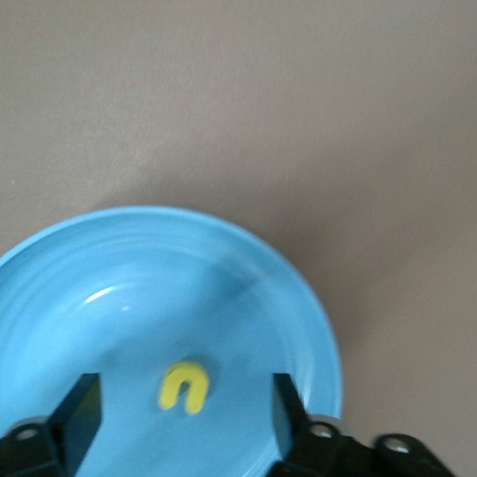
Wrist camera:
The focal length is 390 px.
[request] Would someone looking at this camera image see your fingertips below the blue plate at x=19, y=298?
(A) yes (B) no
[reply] A
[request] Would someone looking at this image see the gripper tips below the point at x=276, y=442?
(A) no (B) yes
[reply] A
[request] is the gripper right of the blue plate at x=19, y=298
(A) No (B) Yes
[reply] B
